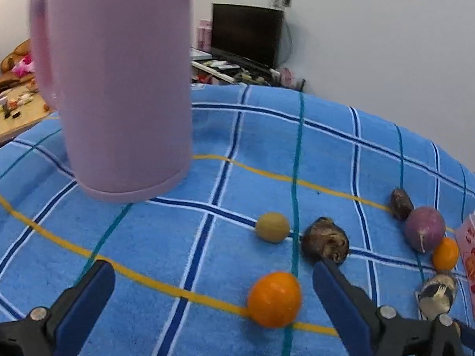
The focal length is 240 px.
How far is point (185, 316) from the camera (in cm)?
14.3
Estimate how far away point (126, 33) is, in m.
0.13
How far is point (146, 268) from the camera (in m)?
0.17
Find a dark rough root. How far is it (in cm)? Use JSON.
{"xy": [325, 245], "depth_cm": 16.8}
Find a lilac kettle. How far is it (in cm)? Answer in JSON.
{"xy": [118, 74], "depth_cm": 14.4}
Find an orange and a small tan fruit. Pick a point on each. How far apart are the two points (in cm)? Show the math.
Orange: pixel (274, 300), depth ~ 13.1 cm
Small tan fruit: pixel (272, 227), depth ~ 18.4 cm
Gap in the image plane ~ 3.8 cm
Depth gap = 18.4 - 13.1 = 5.3 cm
Straight-line distance = sqrt(gap in the image plane**2 + depth gap**2) = sqrt(3.8**2 + 5.3**2) = 6.5 cm
